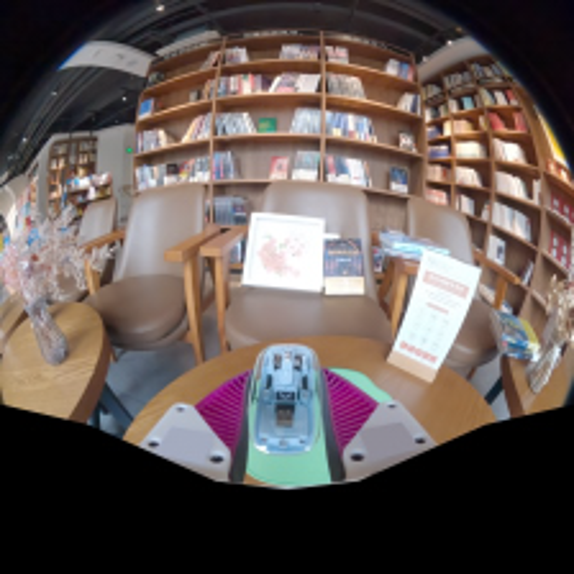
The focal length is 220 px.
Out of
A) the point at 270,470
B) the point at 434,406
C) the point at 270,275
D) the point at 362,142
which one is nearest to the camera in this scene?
the point at 270,470

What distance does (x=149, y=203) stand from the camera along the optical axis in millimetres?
893

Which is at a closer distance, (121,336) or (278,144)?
(121,336)

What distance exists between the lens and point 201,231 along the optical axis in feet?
2.679

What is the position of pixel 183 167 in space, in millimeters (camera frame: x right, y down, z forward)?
(-953, -1082, 1683)

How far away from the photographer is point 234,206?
1718mm

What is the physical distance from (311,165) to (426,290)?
1.557 meters

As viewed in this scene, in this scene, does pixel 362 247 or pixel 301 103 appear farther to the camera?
pixel 301 103

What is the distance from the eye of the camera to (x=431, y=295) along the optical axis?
299mm

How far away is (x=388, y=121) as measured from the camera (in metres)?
1.492

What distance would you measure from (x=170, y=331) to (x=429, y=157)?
3993 mm

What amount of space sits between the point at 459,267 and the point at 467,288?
0.033m

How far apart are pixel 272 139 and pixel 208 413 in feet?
6.361

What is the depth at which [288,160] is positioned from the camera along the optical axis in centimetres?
174.1

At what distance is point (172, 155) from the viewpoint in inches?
66.76

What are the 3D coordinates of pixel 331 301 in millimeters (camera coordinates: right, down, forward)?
(154, 52, 768)

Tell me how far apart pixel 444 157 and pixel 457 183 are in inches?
20.54

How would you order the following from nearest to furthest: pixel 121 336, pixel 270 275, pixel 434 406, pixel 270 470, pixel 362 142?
pixel 270 470, pixel 434 406, pixel 121 336, pixel 270 275, pixel 362 142

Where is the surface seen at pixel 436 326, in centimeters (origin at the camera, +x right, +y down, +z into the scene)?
(24.5, 6.6, 30.3)

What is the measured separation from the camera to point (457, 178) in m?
2.010

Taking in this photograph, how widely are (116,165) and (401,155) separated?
20.439 ft

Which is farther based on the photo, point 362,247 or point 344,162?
point 344,162

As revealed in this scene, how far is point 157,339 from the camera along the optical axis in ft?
2.017
